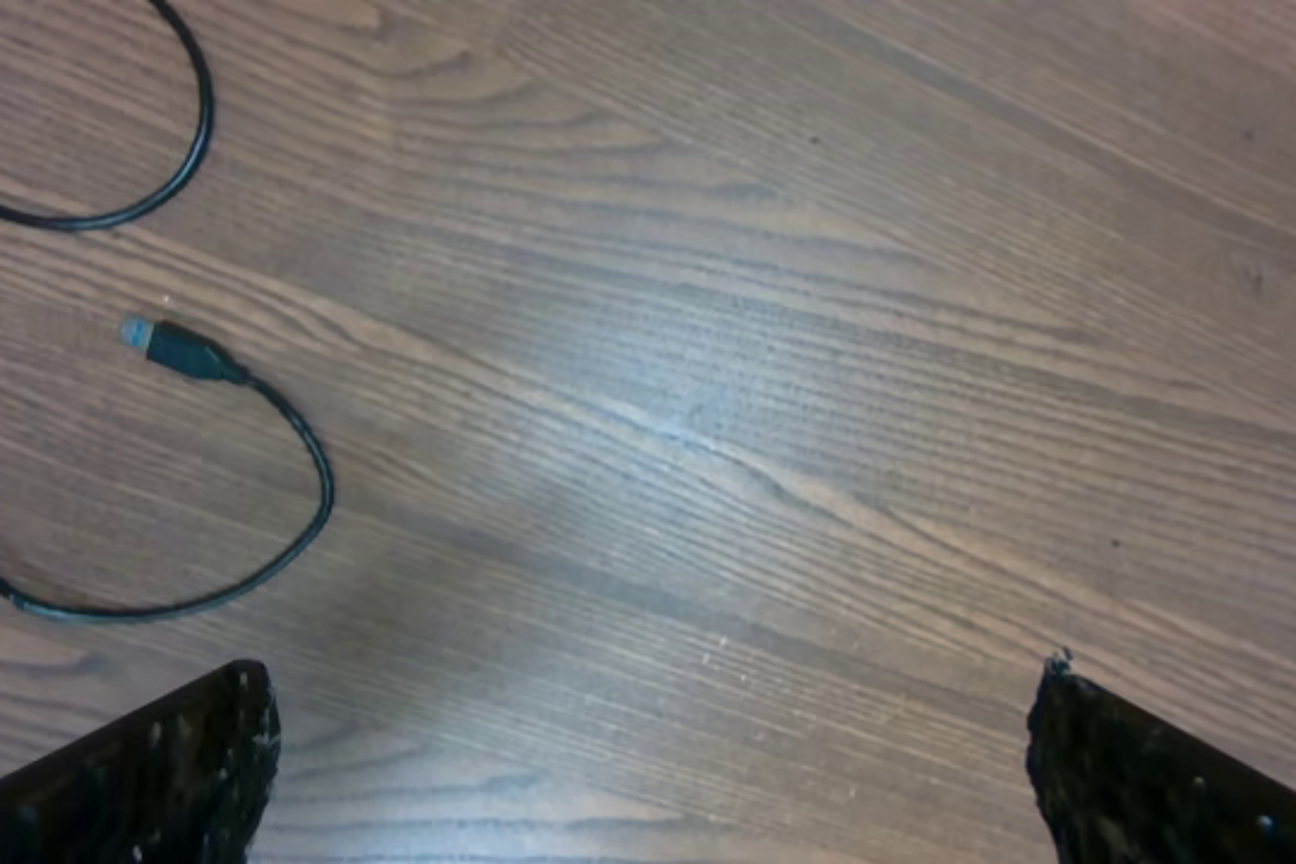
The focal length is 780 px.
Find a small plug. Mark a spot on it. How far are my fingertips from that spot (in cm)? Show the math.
Where the fingertips would meet: at (656, 709), depth: about 9.5 cm
Small plug: at (164, 339), depth: about 29.7 cm
Ahead = object depth - fingertip depth = 29.7 - 9.5 = 20.2 cm
Right of the fingertips: about -19.1 cm
Down from the fingertips: about -7.0 cm
Distance = sqrt(ahead^2 + right^2 + down^2) = sqrt(20.2^2 + (-19.1)^2 + (-7.0)^2) = 28.7 cm
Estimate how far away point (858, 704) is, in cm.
36.7
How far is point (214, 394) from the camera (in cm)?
31.1
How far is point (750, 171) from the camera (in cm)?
35.9
